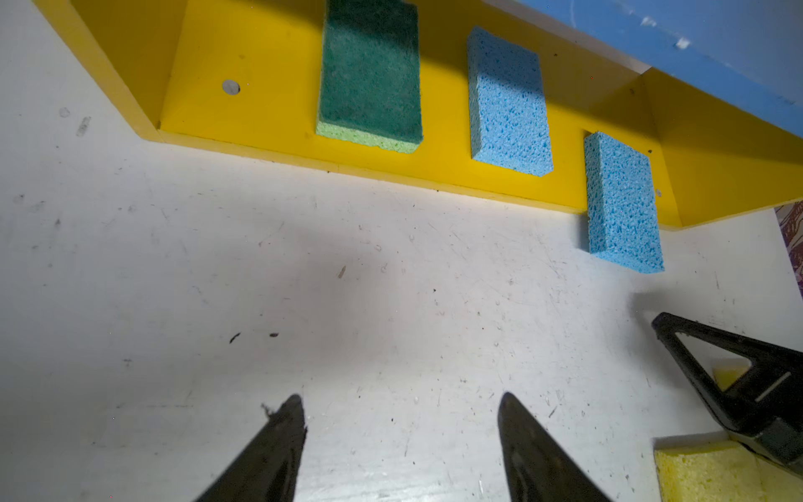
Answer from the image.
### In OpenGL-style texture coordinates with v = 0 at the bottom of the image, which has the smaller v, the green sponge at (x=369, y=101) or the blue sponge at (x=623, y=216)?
The blue sponge

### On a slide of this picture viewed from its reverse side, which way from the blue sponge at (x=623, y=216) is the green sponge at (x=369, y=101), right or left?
Right

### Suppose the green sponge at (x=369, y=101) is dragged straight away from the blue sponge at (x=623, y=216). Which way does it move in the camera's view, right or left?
Left

